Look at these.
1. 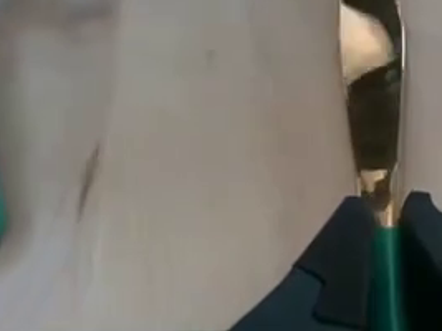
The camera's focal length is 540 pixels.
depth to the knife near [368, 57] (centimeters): 12.7
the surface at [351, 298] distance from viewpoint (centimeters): 6.5
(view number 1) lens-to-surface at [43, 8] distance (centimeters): 18.8
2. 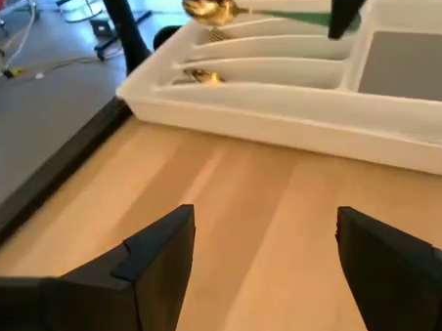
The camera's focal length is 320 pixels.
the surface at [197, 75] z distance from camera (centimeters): 42.6
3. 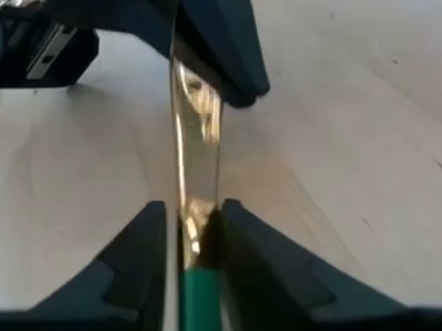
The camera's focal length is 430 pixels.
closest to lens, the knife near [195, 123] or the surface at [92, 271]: surface at [92, 271]
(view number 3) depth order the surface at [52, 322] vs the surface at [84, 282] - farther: surface at [84, 282]
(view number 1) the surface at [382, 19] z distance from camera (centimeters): 13.2
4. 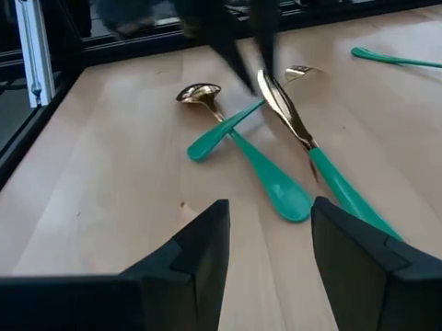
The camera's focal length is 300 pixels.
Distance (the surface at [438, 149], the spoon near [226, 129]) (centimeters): 15.4
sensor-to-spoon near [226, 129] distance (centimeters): 24.1
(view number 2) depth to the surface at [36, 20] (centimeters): 369.9
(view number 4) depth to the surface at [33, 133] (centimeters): 30.3
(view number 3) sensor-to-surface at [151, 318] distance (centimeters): 6.9
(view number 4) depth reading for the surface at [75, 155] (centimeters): 26.7
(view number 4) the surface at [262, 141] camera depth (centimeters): 24.0
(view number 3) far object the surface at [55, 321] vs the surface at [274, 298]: surface at [274, 298]
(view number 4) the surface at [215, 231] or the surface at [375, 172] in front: surface at [215, 231]
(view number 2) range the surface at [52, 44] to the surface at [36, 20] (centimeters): 81.5
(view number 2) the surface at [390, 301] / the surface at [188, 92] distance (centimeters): 36.4
